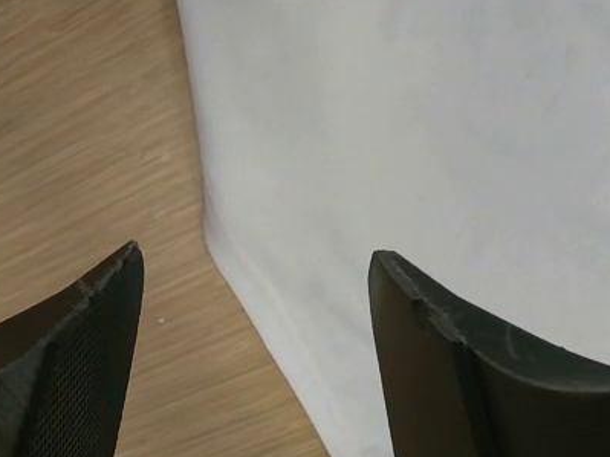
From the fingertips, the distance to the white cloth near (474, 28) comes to 15 centimeters.
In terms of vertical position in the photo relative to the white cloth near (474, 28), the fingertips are further down.
